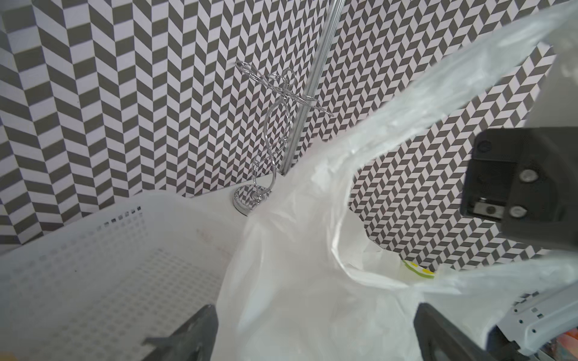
Query: Which side of the fingers is the white perforated basket at column 93, row 265 on, and how far over in cm? Reply in plain English.
Result: Best guess: 33.7 cm left.
Query: In the approach direction, what's the distance between the fingertips and the white perforated basket at column 93, row 265 in cm? Reply in plain English.
Result: Still 17.7 cm.
